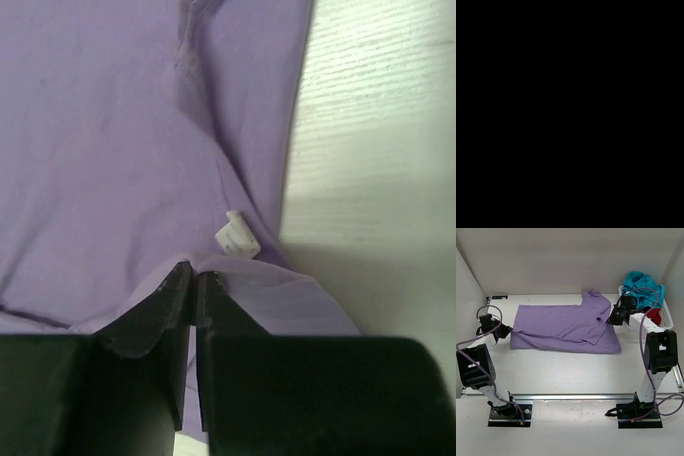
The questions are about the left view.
1. Let me know the depth of the white label at (x=237, y=237).
21.3 centimetres
2. Looking at this photo, what's the depth of the surface at (x=292, y=248)?
21.8 centimetres
3. distance from camera to the surface at (x=144, y=348)?
6.7 centimetres
4. Report the depth value at the surface at (x=168, y=316).
9.1 centimetres
5. Which one is closer up, the surface at (x=69, y=177) or the surface at (x=396, y=320)?
The surface at (x=396, y=320)
6. Could you estimate how far the surface at (x=374, y=263) is from the camera?
20.2 centimetres
7. What's the camera depth reading for the surface at (x=455, y=390)?
20.0 centimetres
